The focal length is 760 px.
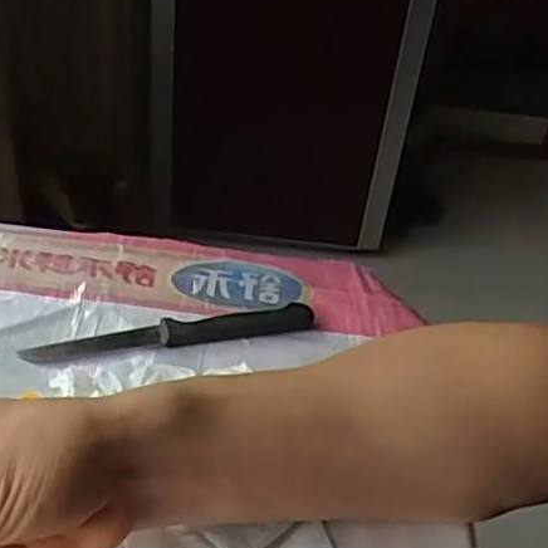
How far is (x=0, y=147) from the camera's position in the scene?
5.604 feet

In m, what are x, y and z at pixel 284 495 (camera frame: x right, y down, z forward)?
(0.004, 0.094, 0.320)

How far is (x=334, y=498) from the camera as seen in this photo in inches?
13.01

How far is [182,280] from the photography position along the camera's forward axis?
0.51 meters

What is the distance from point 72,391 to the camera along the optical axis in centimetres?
36.7

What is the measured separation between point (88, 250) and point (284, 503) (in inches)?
10.60

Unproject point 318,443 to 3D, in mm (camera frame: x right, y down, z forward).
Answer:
(18, 70, 316)

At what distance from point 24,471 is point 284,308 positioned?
0.25 m

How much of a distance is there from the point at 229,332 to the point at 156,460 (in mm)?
184

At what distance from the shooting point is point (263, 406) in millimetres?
318

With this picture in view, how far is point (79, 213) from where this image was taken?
1919mm

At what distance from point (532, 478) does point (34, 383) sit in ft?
0.85

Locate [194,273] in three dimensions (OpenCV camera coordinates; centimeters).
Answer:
(-5.5, 0.0, 51.7)

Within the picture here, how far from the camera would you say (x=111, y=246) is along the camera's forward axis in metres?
0.53

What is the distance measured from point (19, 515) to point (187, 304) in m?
0.25

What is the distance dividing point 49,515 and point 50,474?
0.049ft

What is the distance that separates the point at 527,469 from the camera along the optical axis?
373 mm

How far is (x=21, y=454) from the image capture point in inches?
10.10
